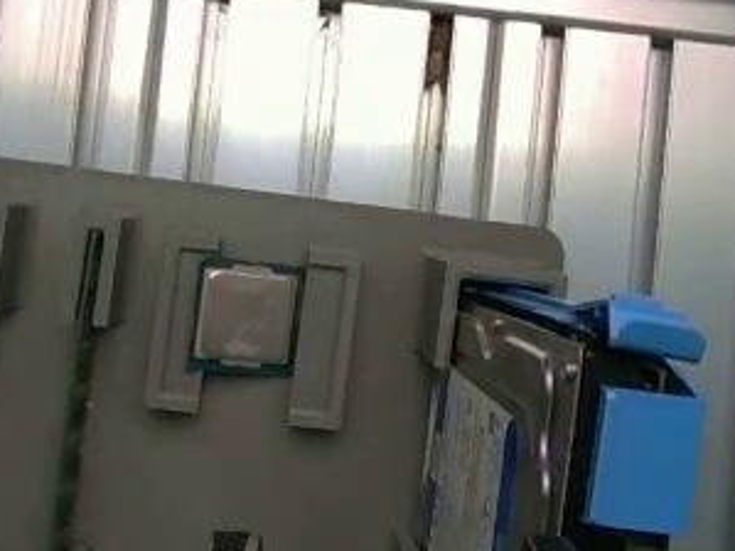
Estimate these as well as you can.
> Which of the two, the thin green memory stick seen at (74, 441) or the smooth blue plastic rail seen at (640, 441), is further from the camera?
The thin green memory stick sits farther back.
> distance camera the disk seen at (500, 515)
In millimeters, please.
Estimated at 231 mm.
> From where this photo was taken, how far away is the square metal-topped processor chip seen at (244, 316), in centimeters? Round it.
Around 32 cm.
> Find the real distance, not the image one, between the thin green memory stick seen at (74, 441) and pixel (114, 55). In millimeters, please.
Estimated: 133 mm.
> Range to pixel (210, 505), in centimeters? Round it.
Approximately 34 cm.
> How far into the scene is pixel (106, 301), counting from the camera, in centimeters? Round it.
Roughly 31 cm from the viewpoint.
